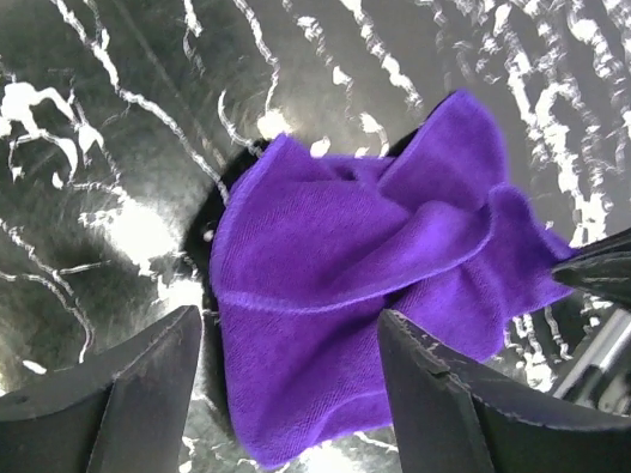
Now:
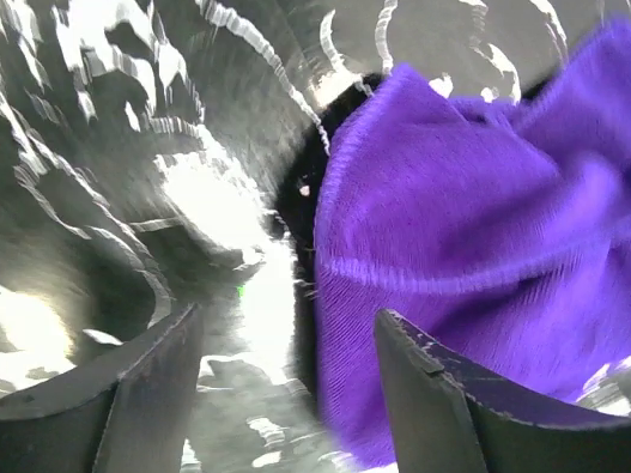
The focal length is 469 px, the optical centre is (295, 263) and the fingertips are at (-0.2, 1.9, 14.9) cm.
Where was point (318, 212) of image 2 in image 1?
[213, 254]
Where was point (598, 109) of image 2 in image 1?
[448, 162]
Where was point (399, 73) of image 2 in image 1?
[280, 140]
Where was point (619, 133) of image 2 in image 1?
[465, 181]
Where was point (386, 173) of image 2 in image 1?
[266, 221]
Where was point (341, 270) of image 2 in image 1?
[232, 301]
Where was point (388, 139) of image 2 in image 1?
[269, 194]
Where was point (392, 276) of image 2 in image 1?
[274, 304]
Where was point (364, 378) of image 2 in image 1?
[260, 392]
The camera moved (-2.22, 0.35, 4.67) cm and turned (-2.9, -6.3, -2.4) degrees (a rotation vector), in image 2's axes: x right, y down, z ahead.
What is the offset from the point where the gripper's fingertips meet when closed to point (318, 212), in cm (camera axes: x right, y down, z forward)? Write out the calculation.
In image 1: (213, 254)
Lens distortion: small
Corrected for the turn = (213, 254) rotated by (2.9, 6.3, 2.4) degrees = (266, 228)
Disparity in x = 266 − 318 = -52 px
Pixels from centre = 266 − 295 = -29 px
Depth = (focal length × move right − pixels from centre × move ahead) ÷ disparity = (469 × (-2.22) − (-29) × 4.67) ÷ (-52) = (-1041.18 − (-135.43)) ÷ (-52) = -905.75 ÷ (-52) = 17.4 cm
Right of the camera = (x − centre x) × depth ÷ focal length = (318 − 295) × 17.4 ÷ 469 = 0.9 cm
Down from the camera = (y − centre y) × depth ÷ focal length = (212 − 263) × 17.4 ÷ 469 = -1.9 cm
Offset = (right, down, depth) − fingertips = (0.9, -1.9, 17.4) − (-0.2, 1.9, 14.9) = (1.1, -3.8, 2.5) cm
Between the fingers? no
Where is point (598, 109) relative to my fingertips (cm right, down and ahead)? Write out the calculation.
In image 1: (448, 162)
Lens distortion: small
Corrected for the turn = (448, 162) rotated by (2.9, 6.3, 2.4) degrees = (515, 140)
Disparity in x = 515 − 598 = -83 px
Pixels from centre = 515 − 295 = 220 px
Depth = (focal length × move right − pixels from centre × move ahead) ÷ disparity = (469 × (-2.22) − 220 × 4.67) ÷ (-83) = (-1041.18 − 1027.4) ÷ (-83) = -2068.58 ÷ (-83) = 24.9 cm
Right of the camera ≈ 16.3 cm
Down from the camera ≈ -8.3 cm
Offset = (right, down, depth) − fingertips = (16.3, -8.3, 24.9) − (-0.2, 1.9, 14.9) = (16.5, -10.2, 10.0) cm
Between the fingers? no
